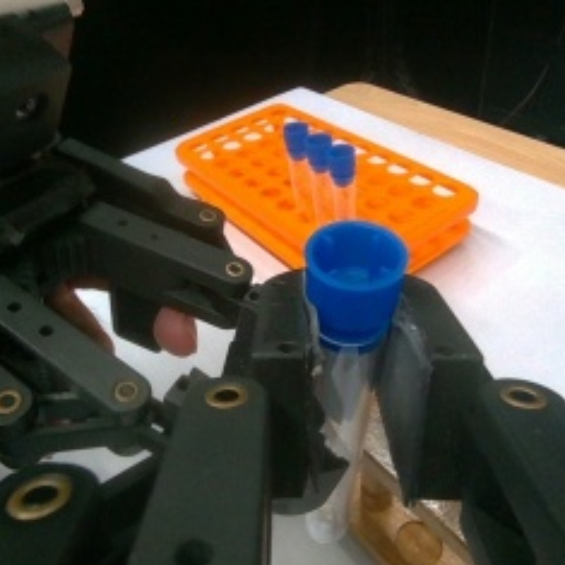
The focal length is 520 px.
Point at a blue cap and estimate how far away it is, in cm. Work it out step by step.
Position in the image: (354, 248)
Opposite edges: (357, 222), (357, 345)
Span in pixels = 345 - 222 = 123 px
True span ~ 1.7 cm
Depth = focal length * true span / span in pixels = 520 * 1.7 / 123 = 7.2 cm
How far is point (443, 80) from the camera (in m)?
1.489
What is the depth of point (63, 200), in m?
0.148
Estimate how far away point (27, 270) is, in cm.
14.1
